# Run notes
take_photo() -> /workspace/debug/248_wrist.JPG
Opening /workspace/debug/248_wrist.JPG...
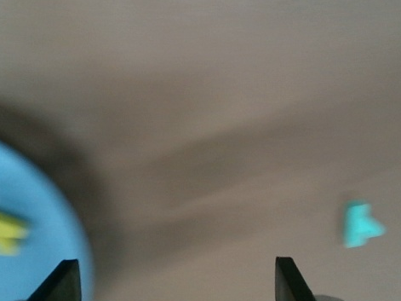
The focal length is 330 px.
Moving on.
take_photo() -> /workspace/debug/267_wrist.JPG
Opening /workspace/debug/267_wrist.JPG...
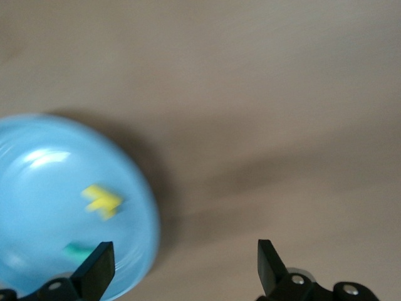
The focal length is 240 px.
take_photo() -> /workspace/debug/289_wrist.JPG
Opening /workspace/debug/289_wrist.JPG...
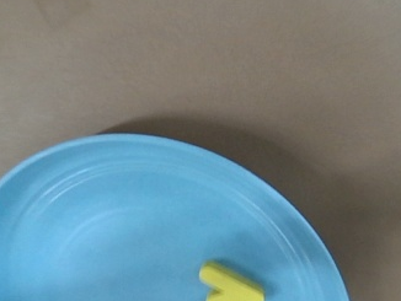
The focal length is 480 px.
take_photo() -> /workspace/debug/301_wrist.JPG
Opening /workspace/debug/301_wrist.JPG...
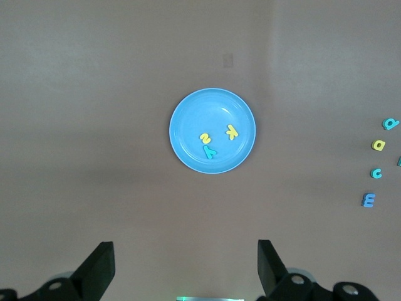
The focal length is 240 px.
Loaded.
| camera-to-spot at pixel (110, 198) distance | 24.3 in |
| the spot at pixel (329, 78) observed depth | 21.9 in |
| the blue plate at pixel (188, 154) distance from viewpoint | 23.0 in |
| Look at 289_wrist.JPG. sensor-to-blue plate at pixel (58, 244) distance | 9.3 in |
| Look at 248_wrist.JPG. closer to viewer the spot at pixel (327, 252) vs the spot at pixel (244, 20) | the spot at pixel (244, 20) |
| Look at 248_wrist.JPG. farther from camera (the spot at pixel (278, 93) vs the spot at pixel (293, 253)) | the spot at pixel (293, 253) |
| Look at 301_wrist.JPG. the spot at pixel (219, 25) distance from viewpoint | 20.7 in |
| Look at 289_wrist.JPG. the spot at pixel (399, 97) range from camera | 7.9 in |
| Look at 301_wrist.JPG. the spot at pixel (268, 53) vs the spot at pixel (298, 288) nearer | the spot at pixel (298, 288) |
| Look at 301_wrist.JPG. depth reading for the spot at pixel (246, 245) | 25.7 in |
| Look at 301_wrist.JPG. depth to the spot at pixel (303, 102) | 22.3 in |
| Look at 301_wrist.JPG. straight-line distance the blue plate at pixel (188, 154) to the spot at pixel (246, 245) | 11.7 in |
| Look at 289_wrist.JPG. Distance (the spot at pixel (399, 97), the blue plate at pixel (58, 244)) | 6.7 in |
